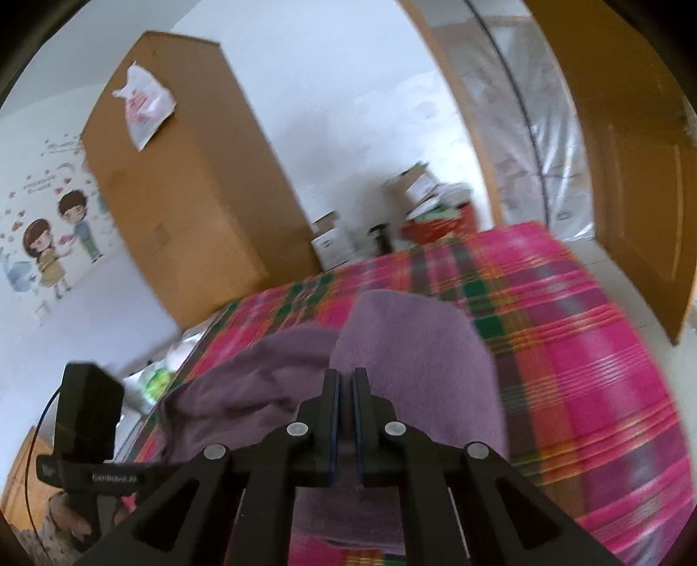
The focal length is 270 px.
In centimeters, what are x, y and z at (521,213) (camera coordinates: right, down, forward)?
(110.8, -58.4, 136.4)

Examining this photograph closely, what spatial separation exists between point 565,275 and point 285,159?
140.4cm

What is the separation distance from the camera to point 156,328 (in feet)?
4.253

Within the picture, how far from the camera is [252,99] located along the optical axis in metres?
1.075

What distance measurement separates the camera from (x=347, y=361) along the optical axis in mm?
148

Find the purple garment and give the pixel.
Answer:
[417, 340]

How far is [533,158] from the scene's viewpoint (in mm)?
1135

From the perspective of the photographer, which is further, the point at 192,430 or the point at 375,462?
the point at 192,430

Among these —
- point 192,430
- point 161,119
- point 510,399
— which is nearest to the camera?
point 510,399

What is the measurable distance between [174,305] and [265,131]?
109.6cm

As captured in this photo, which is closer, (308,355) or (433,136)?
(308,355)

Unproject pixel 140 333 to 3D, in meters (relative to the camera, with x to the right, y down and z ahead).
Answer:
(-1.159, 0.155, 1.189)

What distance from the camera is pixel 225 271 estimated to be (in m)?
1.059

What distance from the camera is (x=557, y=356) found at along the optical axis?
0.195m

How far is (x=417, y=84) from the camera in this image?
35.24 inches

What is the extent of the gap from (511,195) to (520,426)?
1.640 meters

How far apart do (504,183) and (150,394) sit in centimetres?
200.8

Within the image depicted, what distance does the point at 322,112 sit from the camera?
1.083 meters
